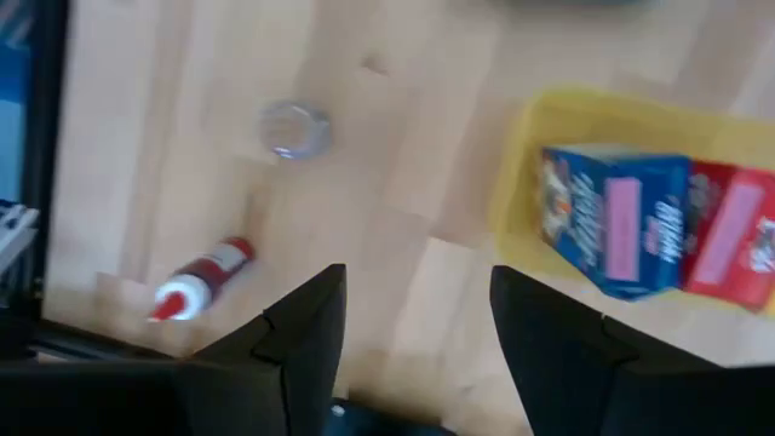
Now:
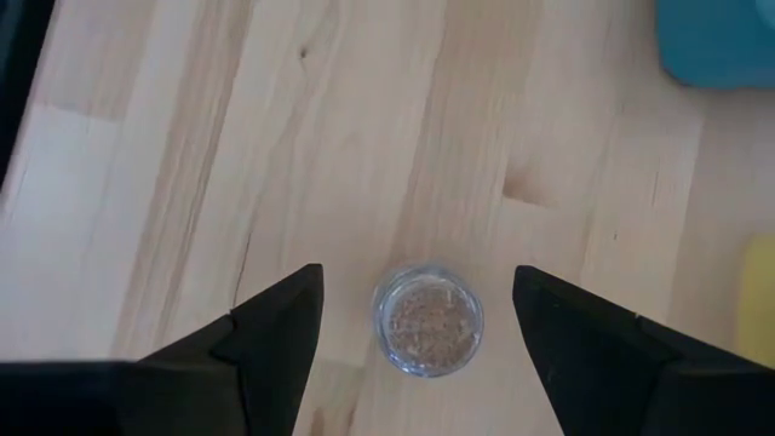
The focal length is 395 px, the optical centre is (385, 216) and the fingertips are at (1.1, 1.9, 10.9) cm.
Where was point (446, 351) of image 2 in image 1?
[291, 141]
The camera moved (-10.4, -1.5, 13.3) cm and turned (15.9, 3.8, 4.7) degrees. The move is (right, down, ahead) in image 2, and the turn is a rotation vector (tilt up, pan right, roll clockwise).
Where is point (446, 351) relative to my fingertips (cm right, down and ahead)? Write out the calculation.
Match in image 1: (291, 141)
Lens distortion: small
Without the rotation = (291, 141) rotated by (-15.9, -3.8, -4.7) degrees = (263, 260)
Shift in x = 263 − 446 = -183 px
Pixels from centre = 263 − 385 = -122 px
Depth = (focal length × move right − pixels from centre × move ahead) ÷ shift = (395 × (-10.4) − (-122) × 13.3) ÷ (-183) = (-4108 − (-1622.6)) ÷ (-183) = -2485.4 ÷ (-183) = 13.6 cm
Right of the camera = (x − centre x) × depth ÷ focal length = (446 − 385) × 13.6 ÷ 395 = 2.1 cm
Down from the camera = (y − centre y) × depth ÷ focal length = (351 − 216) × 13.6 ÷ 395 = 4.6 cm
From the fingertips = (right, down, depth) − fingertips = (2.1, 4.6, 13.6) − (1.1, 1.9, 10.9) = (1.0, 2.7, 2.7) cm
Between the fingers? no
